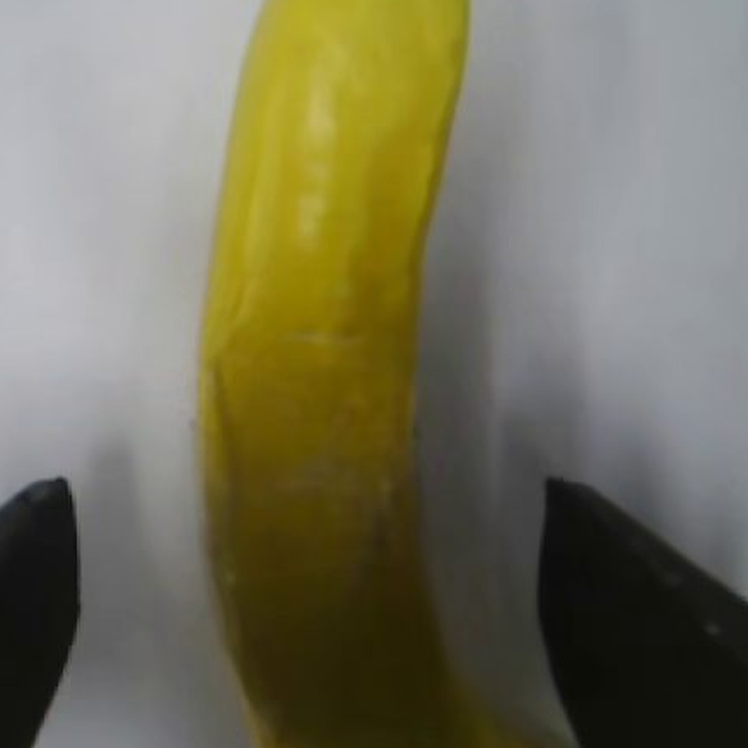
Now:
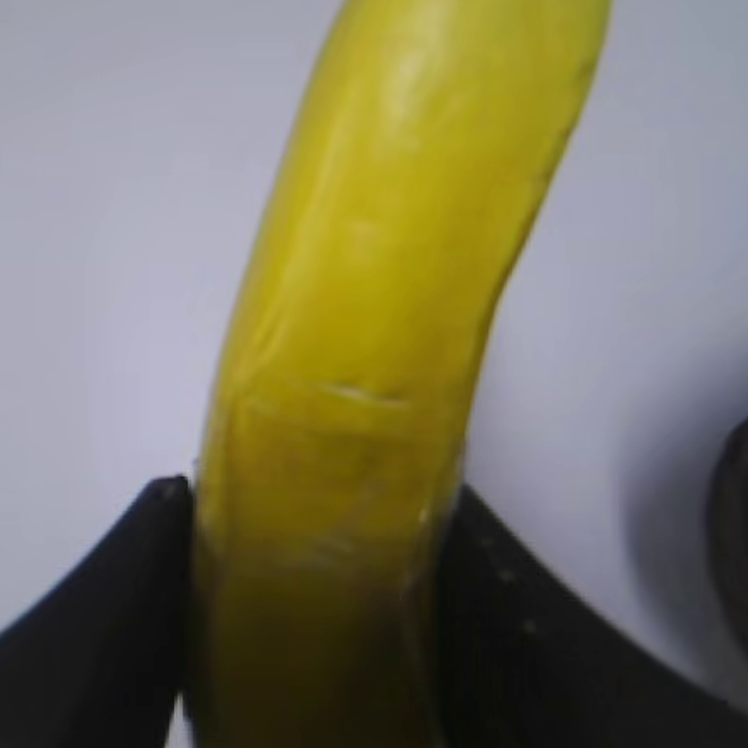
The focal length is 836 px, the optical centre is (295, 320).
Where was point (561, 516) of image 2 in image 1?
[709, 0]
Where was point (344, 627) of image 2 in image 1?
moved
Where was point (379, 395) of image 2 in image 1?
moved
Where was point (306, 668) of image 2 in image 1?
moved
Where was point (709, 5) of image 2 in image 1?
out of view
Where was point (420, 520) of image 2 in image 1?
moved
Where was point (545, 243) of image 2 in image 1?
out of view
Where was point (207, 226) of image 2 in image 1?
out of view
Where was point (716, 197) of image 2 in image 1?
out of view
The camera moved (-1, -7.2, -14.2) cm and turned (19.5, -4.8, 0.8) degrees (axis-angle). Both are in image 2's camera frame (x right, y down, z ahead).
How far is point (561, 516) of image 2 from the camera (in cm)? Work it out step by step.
In image 1: (709, 0)
Lens distortion: small
Corrected for the turn = (709, 0) rotated by (-19.5, 4.8, -0.8) degrees = (765, 286)
Disparity in y = 286 - 516 = -230 px
Pixels from centre = 286 - 320 = -34 px
Depth = (focal length * move down - pixels from centre * move ahead) / disparity = (836 * (-7.2) - (-34) * (-14.2)) / (-230) = (-6019.2 - 482.8) / (-230) = -6502 / (-230) = 28.3 cm
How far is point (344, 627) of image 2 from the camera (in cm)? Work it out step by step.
In image 1: it moved, so can't triangulate
Depth by eye: about 9.4 cm
